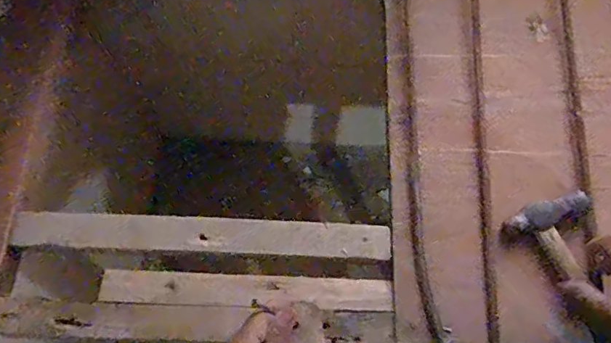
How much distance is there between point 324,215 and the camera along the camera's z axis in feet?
1.848

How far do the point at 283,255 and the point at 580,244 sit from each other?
321mm

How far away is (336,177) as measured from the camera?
57.7 centimetres

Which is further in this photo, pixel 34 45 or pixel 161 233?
pixel 34 45

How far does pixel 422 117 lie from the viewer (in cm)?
59.6

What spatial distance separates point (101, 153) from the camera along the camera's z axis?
2.124ft

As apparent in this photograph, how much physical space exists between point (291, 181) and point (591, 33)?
1.469ft

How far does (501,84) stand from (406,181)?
0.186 metres

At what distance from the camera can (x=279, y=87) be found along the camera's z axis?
667mm

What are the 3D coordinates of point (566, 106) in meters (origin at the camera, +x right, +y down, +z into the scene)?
(0.331, -0.083, 0.603)

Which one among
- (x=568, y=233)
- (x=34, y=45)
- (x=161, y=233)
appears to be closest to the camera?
(x=568, y=233)

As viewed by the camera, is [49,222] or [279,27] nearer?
[49,222]

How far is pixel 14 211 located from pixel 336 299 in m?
0.392

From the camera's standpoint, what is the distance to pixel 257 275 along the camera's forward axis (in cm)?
53.9

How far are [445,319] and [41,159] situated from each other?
531 mm

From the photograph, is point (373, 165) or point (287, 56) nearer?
point (373, 165)

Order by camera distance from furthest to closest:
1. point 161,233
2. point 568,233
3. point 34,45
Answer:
point 34,45 > point 161,233 > point 568,233

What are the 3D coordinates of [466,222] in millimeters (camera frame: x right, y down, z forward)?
(186, 59, 548)

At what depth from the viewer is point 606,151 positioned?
23.10 inches

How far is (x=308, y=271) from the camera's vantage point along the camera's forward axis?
54.0 centimetres

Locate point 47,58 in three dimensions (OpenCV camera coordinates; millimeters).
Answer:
(-345, -152, 654)

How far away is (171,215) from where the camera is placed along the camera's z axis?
58.1 cm
